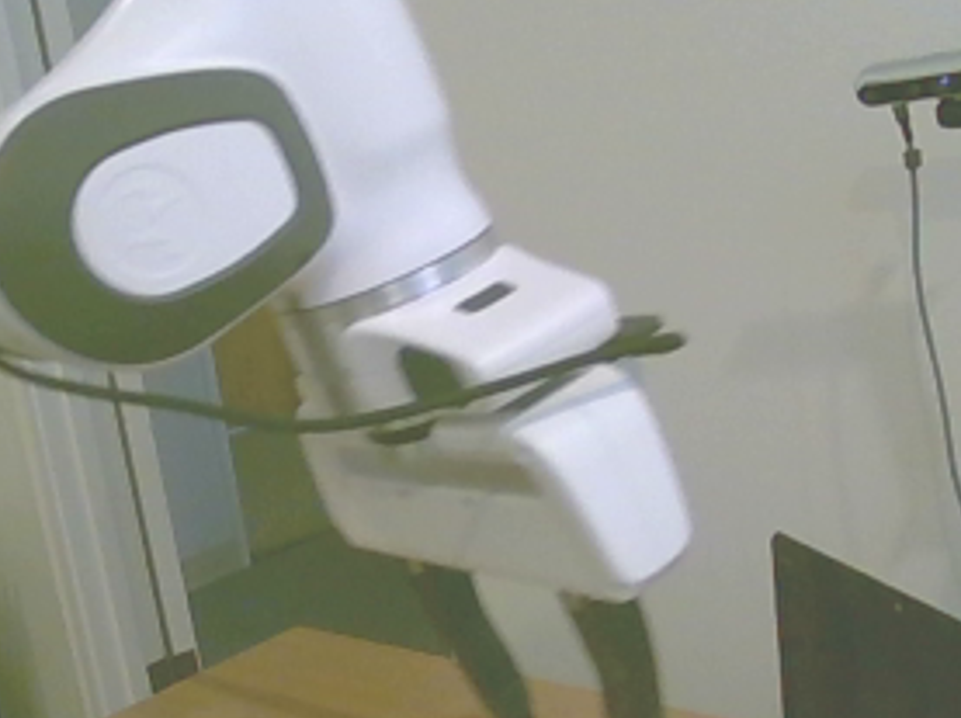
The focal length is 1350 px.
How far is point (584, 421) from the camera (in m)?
0.449
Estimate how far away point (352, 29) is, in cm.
44.9
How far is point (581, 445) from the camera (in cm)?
44.7
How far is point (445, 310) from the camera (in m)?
0.466
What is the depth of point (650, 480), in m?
0.461
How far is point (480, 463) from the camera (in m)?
0.498
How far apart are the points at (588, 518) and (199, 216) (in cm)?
15.8
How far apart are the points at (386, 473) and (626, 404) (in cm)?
13.2
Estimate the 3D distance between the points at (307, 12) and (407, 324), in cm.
10.7
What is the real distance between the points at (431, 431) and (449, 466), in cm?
2.2
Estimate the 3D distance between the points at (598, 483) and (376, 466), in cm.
14.2
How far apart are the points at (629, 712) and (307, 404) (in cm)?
18.8
